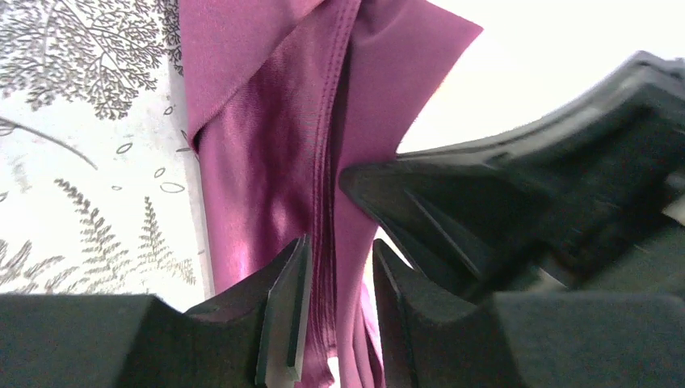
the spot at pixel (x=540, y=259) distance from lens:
11 centimeters
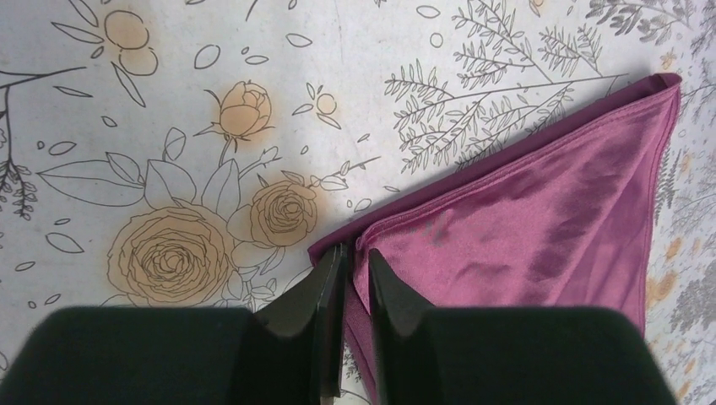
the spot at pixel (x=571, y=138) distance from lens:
20 centimeters
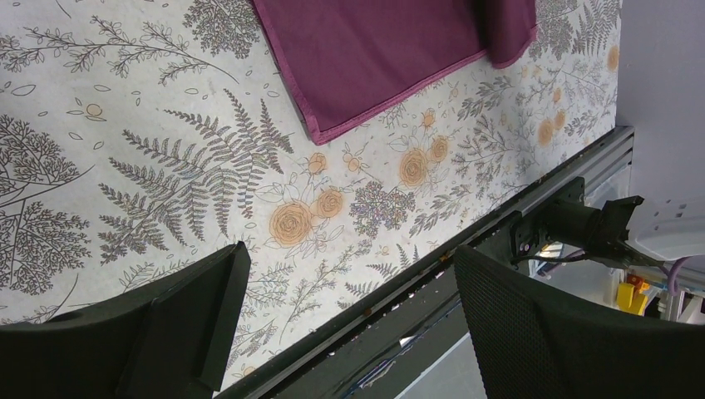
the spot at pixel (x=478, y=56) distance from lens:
40 centimeters
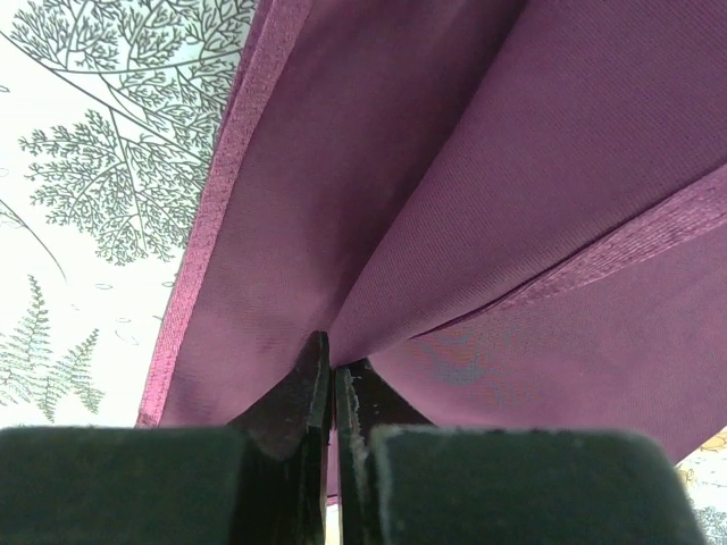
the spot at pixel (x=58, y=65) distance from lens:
12 centimeters
